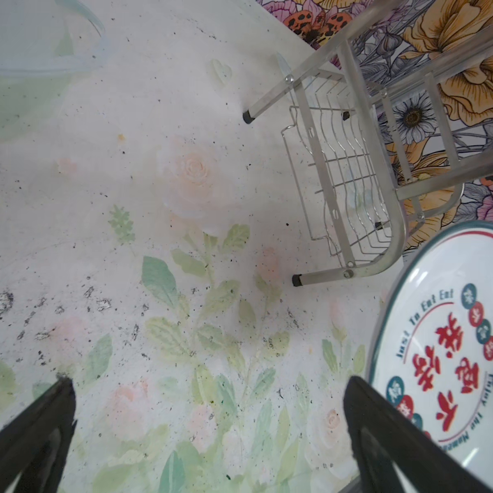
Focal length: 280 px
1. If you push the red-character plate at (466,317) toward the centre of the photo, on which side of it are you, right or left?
right
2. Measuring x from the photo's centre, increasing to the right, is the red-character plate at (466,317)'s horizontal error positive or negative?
positive
